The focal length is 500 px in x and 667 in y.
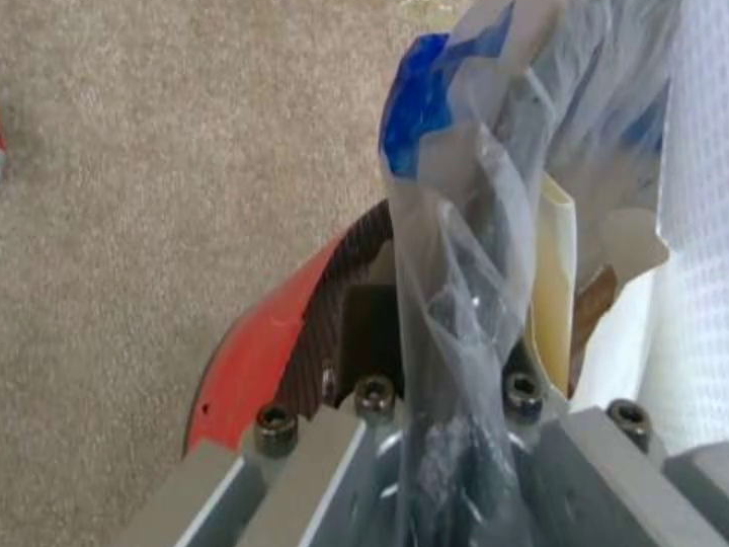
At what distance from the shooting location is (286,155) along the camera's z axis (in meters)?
0.475

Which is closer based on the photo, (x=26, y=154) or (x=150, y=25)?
(x=26, y=154)

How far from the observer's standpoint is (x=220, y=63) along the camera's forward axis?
46.9 centimetres

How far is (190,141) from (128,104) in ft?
0.181

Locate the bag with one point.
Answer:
(462, 246)

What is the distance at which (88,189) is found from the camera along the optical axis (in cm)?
39.5

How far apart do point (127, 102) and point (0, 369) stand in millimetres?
185

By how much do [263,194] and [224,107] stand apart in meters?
0.072

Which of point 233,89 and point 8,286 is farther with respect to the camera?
point 233,89

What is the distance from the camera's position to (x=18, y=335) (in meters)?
0.353

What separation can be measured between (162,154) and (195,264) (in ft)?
0.259

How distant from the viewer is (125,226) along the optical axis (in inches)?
15.77

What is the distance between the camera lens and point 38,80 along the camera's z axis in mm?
399

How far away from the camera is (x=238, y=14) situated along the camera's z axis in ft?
1.607

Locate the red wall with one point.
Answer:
(254, 363)

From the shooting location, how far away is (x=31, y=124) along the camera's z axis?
39.0 centimetres

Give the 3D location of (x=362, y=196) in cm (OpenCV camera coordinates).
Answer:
(-0.1, -5.8, 49.9)

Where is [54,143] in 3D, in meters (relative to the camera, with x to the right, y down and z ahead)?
(-0.246, -0.077, 0.393)

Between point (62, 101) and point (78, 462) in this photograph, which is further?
point (62, 101)
